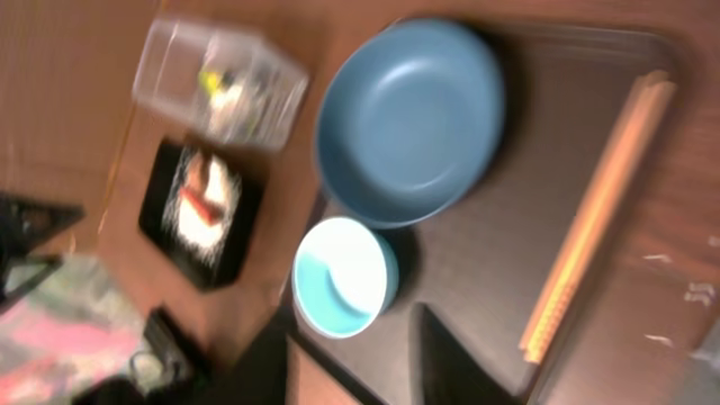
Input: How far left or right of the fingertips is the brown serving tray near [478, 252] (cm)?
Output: About 11.4 cm right.
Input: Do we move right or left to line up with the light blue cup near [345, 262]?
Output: left
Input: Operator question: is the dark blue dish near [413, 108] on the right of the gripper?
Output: yes
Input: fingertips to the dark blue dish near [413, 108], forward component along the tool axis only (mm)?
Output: 331 mm ahead.
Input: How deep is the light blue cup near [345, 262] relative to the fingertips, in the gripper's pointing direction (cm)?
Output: About 28.6 cm, forward only.
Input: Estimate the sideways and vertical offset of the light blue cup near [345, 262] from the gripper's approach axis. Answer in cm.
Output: The gripper should go 1.4 cm left and 17.1 cm down.
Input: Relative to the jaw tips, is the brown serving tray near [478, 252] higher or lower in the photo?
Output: The brown serving tray near [478, 252] is higher in the photo.
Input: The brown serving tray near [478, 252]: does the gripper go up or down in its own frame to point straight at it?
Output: Shift down.
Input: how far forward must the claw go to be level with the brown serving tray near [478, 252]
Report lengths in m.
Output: 0.222 m in the pointing direction.
